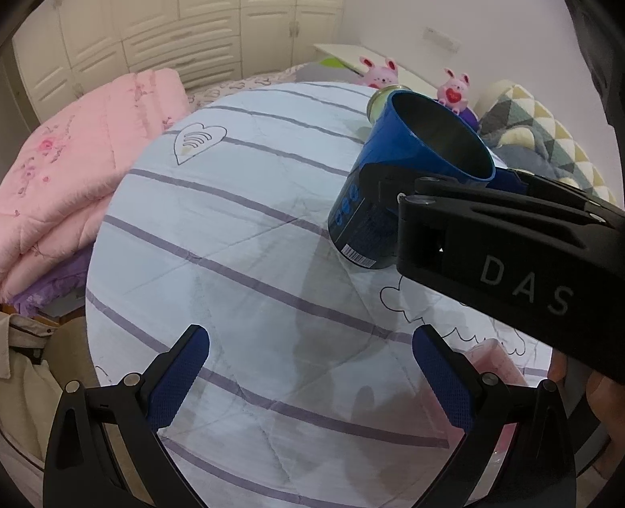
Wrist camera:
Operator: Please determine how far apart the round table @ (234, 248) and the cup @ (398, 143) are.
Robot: 0.128 meters.
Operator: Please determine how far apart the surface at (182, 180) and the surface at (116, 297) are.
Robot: 0.118 meters.
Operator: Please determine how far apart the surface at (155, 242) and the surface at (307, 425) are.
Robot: 0.168 meters.
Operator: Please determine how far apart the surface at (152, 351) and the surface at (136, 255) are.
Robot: 0.077 meters.
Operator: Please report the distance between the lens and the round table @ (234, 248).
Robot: 0.170 meters.
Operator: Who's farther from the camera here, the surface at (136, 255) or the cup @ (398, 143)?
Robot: The surface at (136, 255).
